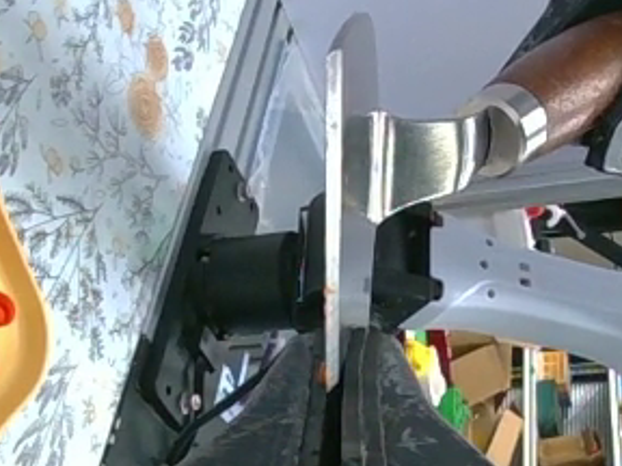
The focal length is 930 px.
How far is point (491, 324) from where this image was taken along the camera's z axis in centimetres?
57.0

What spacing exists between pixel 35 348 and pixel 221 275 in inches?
6.64

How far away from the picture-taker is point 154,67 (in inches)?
23.27

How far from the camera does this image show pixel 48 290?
464 mm

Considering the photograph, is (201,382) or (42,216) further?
(201,382)

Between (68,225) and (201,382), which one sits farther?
(201,382)

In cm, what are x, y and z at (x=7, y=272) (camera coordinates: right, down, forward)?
(-13.6, 1.8, 42.5)

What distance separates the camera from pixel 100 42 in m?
0.536

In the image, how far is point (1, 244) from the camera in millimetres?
419

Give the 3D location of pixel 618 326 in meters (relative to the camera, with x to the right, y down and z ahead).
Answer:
(0.196, 0.060, 0.579)

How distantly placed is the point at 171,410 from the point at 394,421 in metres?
0.459

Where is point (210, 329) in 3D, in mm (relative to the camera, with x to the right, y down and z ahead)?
(-62, 60, 582)

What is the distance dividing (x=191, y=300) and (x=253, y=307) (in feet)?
0.128

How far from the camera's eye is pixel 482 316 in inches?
22.15

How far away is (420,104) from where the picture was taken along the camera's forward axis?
2.937 feet

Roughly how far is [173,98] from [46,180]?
157 millimetres

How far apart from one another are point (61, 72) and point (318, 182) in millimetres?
379

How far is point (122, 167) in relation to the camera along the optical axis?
1.784ft

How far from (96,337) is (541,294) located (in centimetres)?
26.6

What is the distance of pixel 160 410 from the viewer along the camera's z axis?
539 mm
